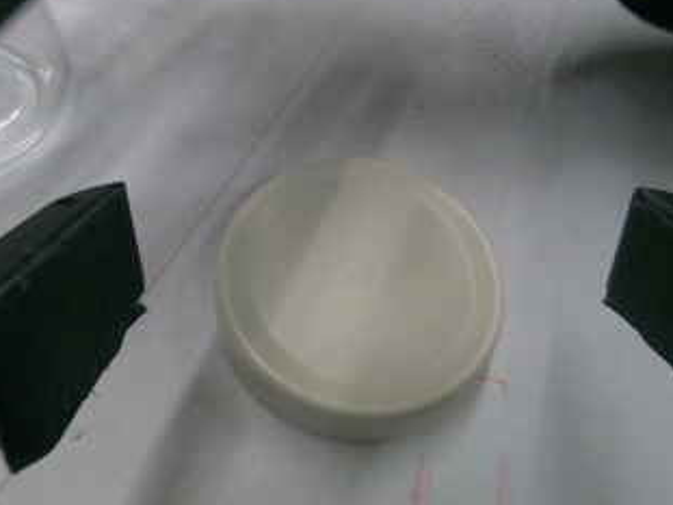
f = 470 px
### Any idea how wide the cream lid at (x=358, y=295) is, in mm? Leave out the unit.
78

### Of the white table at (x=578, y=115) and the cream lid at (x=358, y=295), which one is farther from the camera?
white table

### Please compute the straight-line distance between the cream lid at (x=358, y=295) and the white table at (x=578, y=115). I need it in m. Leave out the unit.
0.149

